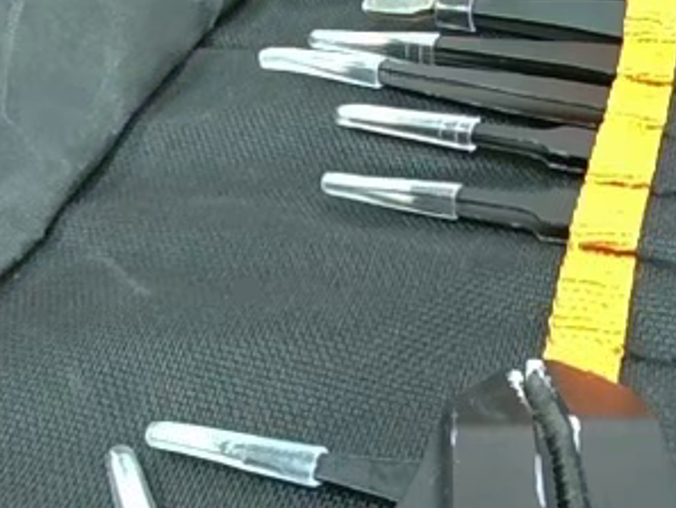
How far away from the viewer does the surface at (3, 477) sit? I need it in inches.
Around 4.6 inches

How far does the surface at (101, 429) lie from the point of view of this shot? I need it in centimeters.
Around 12.0 centimeters

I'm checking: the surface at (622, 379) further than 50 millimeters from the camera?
Yes

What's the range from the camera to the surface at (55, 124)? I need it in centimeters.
Around 16.4 centimeters

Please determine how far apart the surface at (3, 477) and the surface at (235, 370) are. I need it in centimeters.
Around 3.2 centimeters

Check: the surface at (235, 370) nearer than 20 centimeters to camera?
Yes

